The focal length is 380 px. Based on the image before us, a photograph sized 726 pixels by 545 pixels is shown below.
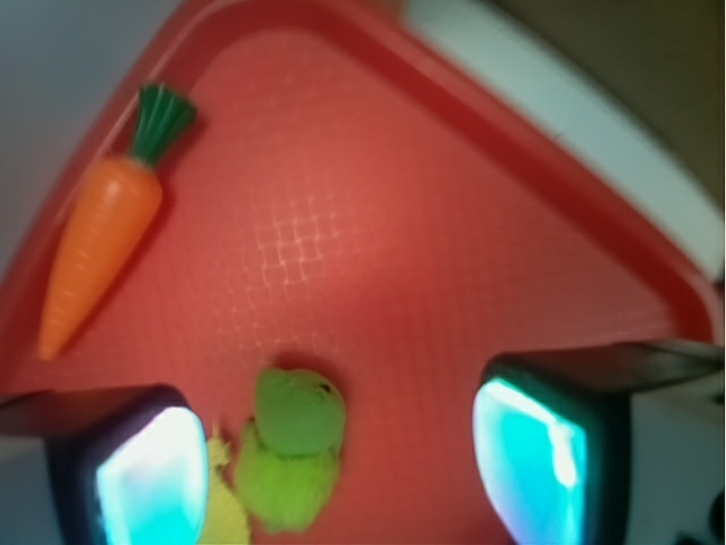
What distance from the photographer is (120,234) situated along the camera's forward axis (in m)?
0.131

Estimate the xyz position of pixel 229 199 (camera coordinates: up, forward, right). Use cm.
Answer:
(3.2, 15.1, -4.7)

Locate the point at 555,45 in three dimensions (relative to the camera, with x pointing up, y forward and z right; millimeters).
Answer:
(93, 141, 84)

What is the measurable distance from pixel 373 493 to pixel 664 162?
18.7 cm

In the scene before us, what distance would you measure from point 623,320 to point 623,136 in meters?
0.077

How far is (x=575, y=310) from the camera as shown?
0.154m

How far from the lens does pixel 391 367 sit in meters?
0.156

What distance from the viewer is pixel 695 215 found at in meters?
0.145

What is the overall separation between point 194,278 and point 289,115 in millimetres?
77

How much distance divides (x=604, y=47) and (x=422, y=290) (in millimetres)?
125

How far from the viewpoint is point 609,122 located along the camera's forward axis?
143mm

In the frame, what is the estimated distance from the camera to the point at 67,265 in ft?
0.430

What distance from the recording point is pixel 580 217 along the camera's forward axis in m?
0.150

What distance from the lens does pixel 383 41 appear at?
5.45 inches

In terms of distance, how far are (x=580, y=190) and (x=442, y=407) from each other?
0.345ft

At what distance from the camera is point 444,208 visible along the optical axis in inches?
5.96

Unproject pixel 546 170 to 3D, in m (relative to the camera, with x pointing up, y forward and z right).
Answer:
(0.042, 0.144, 0.079)

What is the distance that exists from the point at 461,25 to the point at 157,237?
0.147 m
